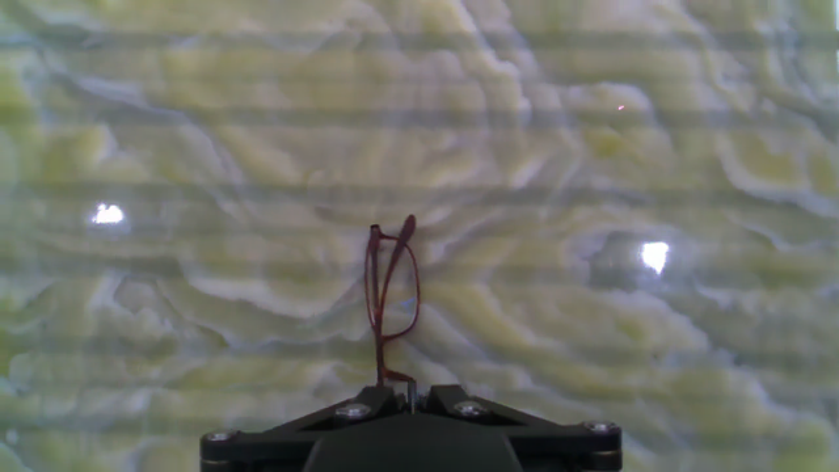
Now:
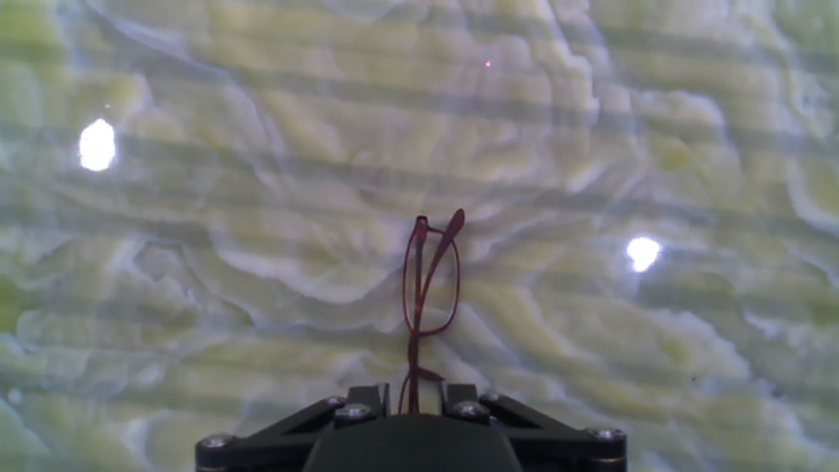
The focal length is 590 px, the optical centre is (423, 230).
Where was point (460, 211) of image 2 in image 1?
[411, 217]
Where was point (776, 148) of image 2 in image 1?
[705, 125]
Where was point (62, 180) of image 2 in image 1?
[41, 228]
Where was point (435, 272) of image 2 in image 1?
[393, 276]
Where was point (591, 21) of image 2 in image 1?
[513, 28]
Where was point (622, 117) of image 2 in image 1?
[553, 113]
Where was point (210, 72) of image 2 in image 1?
[168, 115]
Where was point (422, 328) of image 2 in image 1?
[386, 332]
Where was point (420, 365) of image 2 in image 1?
[389, 368]
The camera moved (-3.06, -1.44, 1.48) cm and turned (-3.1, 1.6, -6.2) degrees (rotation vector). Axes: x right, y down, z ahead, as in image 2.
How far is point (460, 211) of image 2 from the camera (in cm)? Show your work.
Match in image 1: (411, 217)
Lens distortion: small
Without the rotation = (411, 217) rotated by (3.1, -1.6, 6.2) degrees = (398, 183)
Shift in x = 398 - 460 = -62 px
Pixels from centre = 398 - 423 = -25 px
Depth = (focal length * move right - pixels from centre * move ahead) / shift = (590 * (-3.06) - (-25) * 1.48) / (-62) = (-1805.4 - (-37)) / (-62) = -1768.4 / (-62) = 28.5 cm
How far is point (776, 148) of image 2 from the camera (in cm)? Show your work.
Match in image 1: (705, 125)
Lens distortion: small
Without the rotation = (705, 125) rotated by (3.1, -1.6, 6.2) degrees = (699, 124)
Shift in x = 699 - 776 = -77 px
Pixels from centre = 699 - 423 = 276 px
Depth = (focal length * move right - pixels from centre * move ahead) / shift = (590 * (-3.06) - 276 * 1.48) / (-77) = (-1805.4 - 408.48) / (-77) = -2213.88 / (-77) = 28.8 cm
